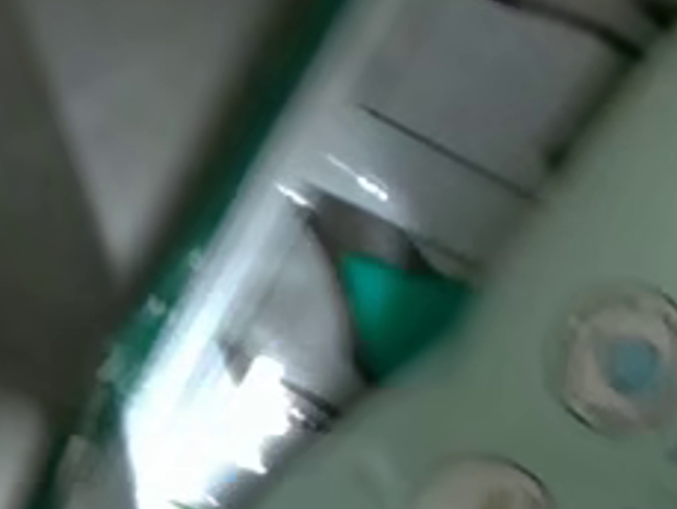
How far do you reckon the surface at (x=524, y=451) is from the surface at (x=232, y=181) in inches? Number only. 1.6
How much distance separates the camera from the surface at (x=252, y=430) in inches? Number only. 4.2
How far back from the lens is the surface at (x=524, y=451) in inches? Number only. 3.9
